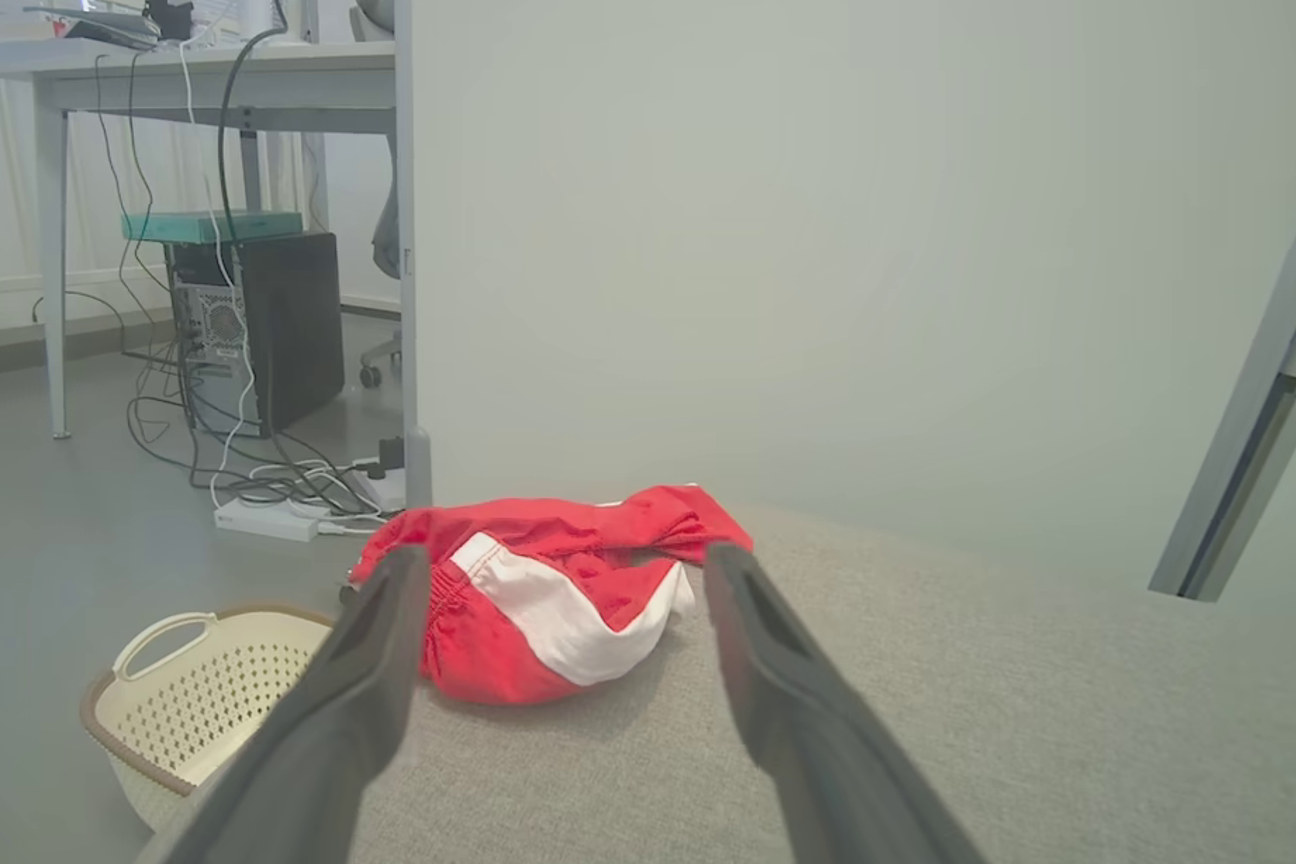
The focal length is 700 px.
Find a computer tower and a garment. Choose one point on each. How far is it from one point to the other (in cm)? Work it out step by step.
Computer tower: at (280, 290), depth ≈ 168.0 cm
Garment: at (556, 600), depth ≈ 30.3 cm
Offset in the image plane ≈ 92.8 cm
Depth offset = 168.0 − 30.3 = 137.7 cm
Distance = √(offset in the image plane² + depth offset²) = √(92.8² + 137.7²) = 166.1 cm
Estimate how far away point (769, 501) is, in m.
0.89
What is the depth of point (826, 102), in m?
0.71
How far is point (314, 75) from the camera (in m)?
0.97
